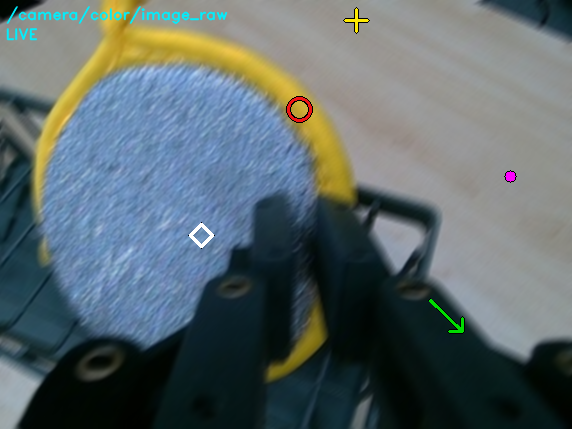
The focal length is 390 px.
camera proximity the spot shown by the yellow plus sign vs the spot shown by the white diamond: spot shown by the white diamond
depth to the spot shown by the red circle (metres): 0.112
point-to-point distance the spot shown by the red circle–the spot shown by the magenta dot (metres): 0.200
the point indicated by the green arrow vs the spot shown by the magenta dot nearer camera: point indicated by the green arrow
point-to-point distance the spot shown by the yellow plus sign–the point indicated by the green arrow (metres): 0.346
